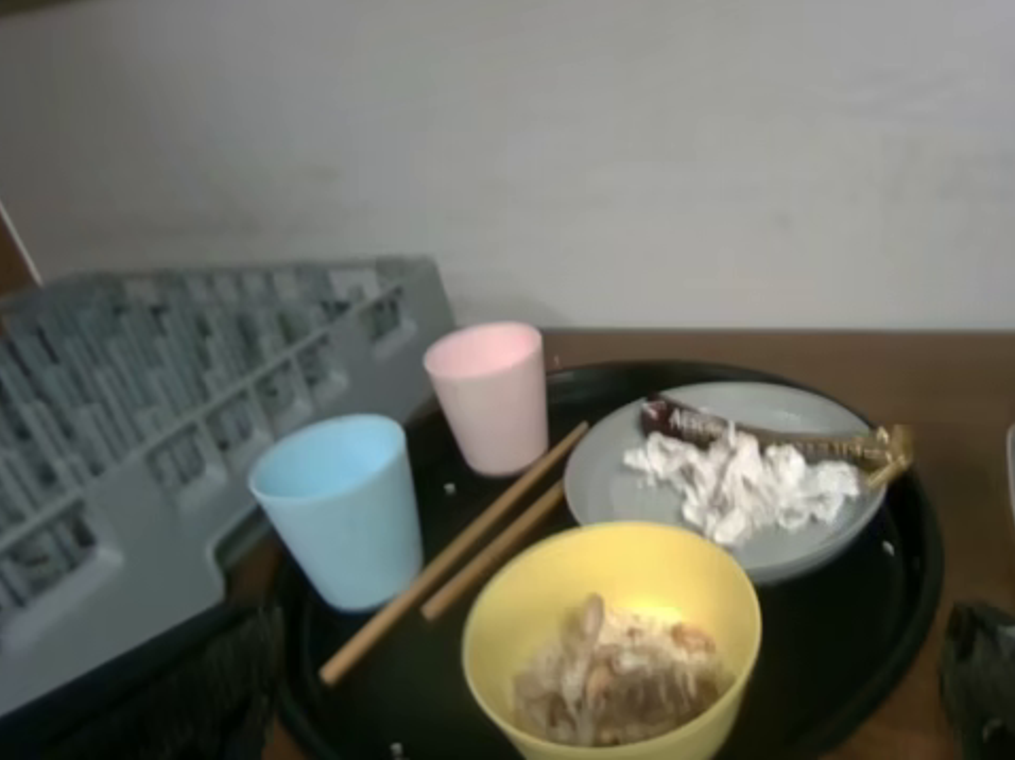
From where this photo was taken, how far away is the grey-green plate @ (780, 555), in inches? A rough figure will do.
14 in.

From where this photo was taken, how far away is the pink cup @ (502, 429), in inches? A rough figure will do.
17 in.

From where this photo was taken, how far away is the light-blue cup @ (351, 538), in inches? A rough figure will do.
13 in.

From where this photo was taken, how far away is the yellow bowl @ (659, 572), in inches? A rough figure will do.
13 in.

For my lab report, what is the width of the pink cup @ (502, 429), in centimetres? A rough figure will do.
7 cm.

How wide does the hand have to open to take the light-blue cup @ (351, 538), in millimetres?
66 mm.

